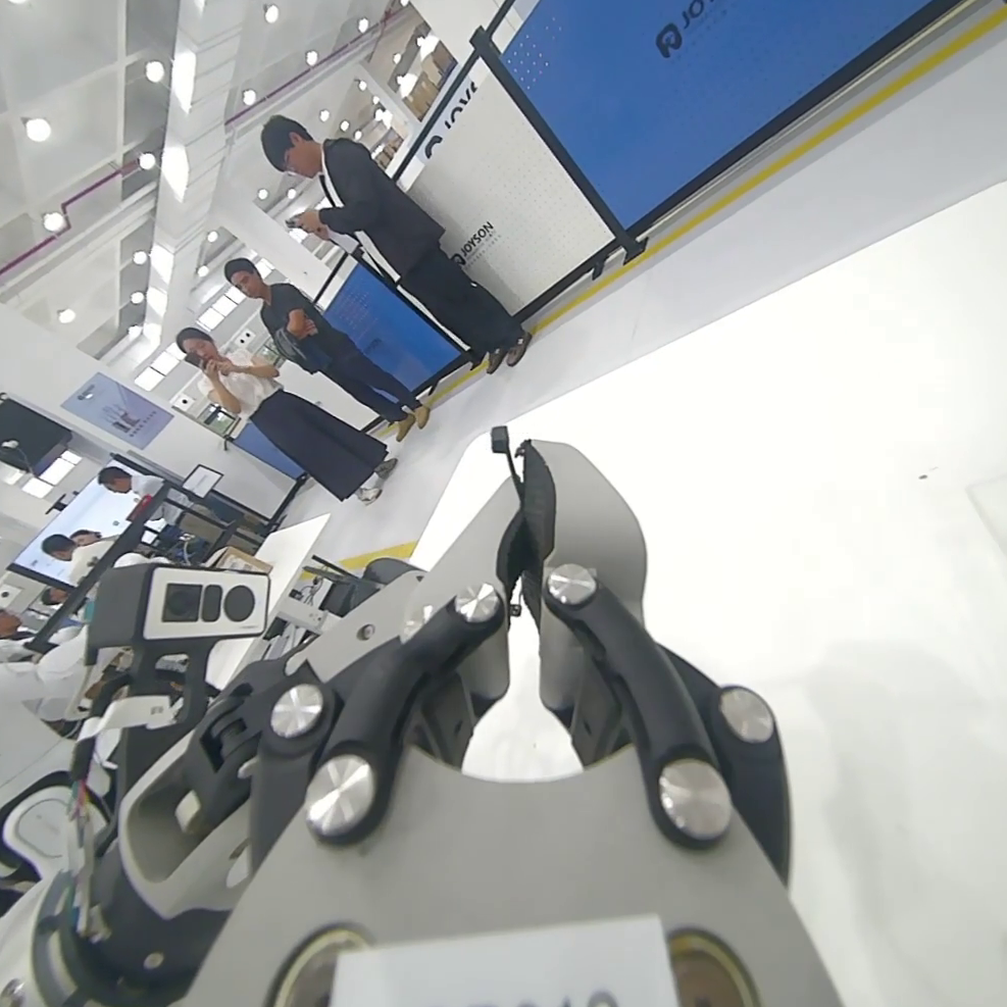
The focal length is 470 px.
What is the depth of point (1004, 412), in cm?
22.7
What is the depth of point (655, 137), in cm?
195.9
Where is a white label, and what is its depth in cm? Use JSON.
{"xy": [596, 983], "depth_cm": 4.5}
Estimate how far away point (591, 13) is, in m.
1.711
